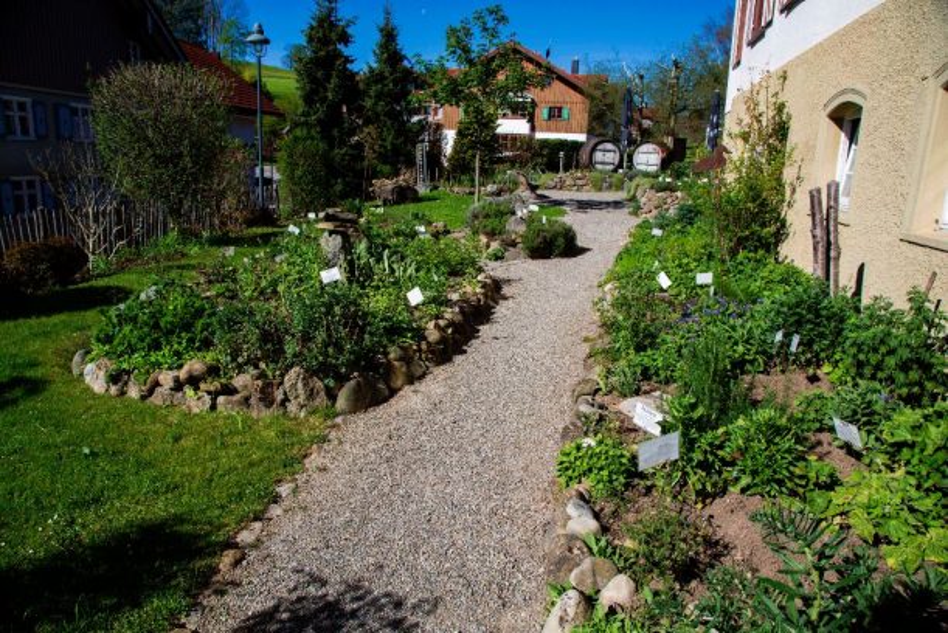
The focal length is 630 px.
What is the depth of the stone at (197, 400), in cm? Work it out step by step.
Edges: (185, 402), (213, 402)
Physical span ≈ 25.4 cm
Span in the image = 213 - 185 = 28 px
Distance from the camera = focal length · physical span / span in the image = 630 · 25.4 / 28 = 571.5 cm
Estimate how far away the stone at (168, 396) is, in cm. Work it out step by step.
Edges: (147, 399), (185, 404)
Physical span ≈ 36.4 cm
Span in the image = √((185 - 147)² + (404 - 399)²) = 38 px
Distance from the camera = focal length · physical span / span in the image = 630 · 36.4 / 38 = 603.5 cm
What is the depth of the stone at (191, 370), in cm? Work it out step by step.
Edges: (178, 372), (208, 372)
Physical span ≈ 27.7 cm
Span in the image = 208 - 178 = 30 px
Distance from the camera = focal length · physical span / span in the image = 630 · 27.7 / 30 = 581.7 cm
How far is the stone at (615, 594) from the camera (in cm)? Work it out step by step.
Edges: (598, 594), (637, 594)
Physical span ≈ 19.7 cm
Span in the image = 637 - 598 = 39 px
Distance from the camera = focal length · physical span / span in the image = 630 · 19.7 / 39 = 318.2 cm
